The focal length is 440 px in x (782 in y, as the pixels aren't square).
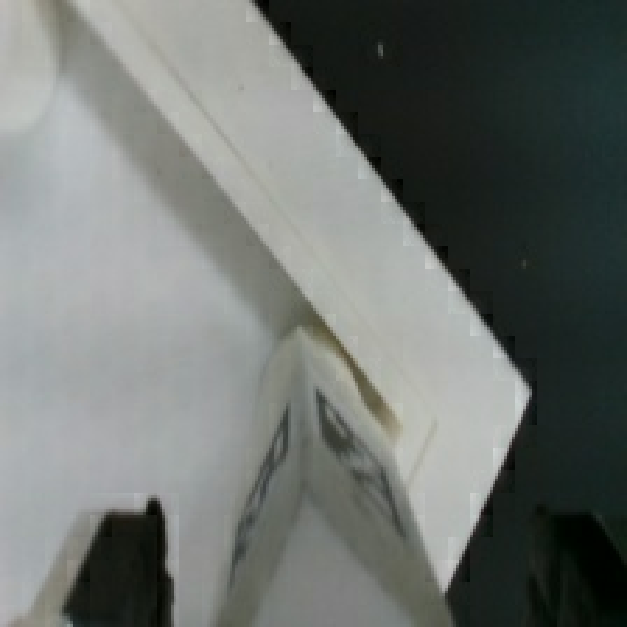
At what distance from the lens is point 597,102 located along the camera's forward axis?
5.97 inches

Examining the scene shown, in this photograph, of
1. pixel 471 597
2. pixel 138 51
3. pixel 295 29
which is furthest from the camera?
pixel 471 597

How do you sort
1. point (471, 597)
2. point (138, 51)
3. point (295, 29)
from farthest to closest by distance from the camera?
point (471, 597) > point (295, 29) > point (138, 51)

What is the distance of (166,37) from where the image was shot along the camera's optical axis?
0.112 m

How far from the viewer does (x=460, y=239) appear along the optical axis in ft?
0.496

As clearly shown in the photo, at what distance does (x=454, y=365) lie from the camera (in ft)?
0.409

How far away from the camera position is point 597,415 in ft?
0.527

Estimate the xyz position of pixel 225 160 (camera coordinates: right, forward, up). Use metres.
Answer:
(-0.024, 0.115, 0.022)

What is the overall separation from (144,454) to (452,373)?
0.328 feet

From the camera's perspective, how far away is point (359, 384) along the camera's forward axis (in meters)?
0.130

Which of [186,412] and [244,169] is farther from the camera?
[186,412]

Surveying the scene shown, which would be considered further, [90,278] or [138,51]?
[90,278]

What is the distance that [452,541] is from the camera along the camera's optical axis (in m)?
0.129

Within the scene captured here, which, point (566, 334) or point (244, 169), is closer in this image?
point (244, 169)

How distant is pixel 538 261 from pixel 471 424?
51 mm

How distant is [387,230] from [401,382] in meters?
0.024

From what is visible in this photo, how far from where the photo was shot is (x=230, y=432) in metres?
0.150

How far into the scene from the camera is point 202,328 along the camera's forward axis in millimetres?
146

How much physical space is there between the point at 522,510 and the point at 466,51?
3.69 inches

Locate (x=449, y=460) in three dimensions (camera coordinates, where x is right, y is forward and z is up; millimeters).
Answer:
(38, 127, -24)

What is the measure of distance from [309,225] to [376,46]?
0.160ft

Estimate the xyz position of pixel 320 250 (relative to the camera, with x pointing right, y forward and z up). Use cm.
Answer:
(0.1, 11.9, 0.9)

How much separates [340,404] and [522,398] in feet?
0.198
